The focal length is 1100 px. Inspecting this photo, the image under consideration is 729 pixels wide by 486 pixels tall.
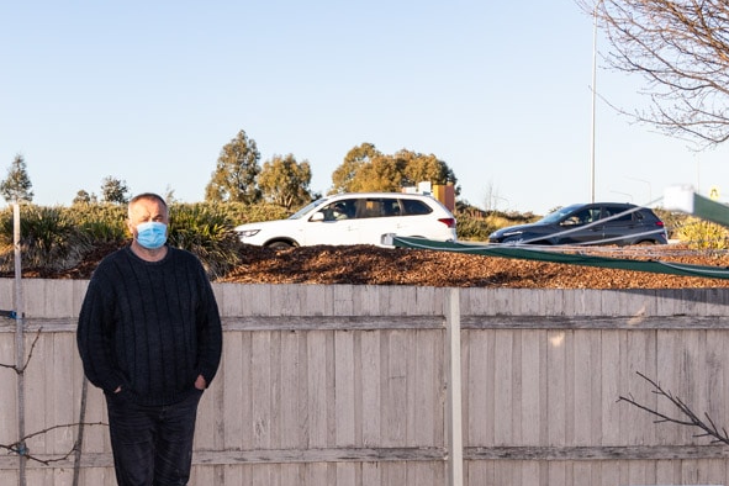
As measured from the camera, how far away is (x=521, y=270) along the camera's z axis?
12.5 meters

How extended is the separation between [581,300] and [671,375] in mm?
771

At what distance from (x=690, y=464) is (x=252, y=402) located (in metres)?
2.81

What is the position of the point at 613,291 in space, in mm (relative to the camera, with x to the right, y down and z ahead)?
(1551, 308, 7002)

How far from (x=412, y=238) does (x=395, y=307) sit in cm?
99

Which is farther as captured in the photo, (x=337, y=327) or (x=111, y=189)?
(x=111, y=189)

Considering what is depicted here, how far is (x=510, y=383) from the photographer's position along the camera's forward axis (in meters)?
6.87

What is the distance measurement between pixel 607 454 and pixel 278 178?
34612mm

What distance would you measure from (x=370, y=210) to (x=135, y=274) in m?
11.0

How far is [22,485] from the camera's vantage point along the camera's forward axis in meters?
5.89

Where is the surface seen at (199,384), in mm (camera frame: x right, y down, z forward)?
(-840, 718, 5529)

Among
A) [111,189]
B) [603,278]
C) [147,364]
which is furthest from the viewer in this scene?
[111,189]

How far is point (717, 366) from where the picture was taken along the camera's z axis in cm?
713

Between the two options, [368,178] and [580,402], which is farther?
[368,178]

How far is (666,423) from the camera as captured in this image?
23.0 ft

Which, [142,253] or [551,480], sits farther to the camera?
[551,480]

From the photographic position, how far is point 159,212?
217 inches

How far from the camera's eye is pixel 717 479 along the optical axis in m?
7.10

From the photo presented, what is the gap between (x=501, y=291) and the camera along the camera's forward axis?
6.80m

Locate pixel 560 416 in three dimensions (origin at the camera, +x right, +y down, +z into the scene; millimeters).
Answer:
(1222, 1085, 6938)

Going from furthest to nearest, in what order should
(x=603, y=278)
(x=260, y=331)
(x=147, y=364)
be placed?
1. (x=603, y=278)
2. (x=260, y=331)
3. (x=147, y=364)

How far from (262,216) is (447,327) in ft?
81.5

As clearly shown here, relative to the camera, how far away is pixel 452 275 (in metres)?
11.8
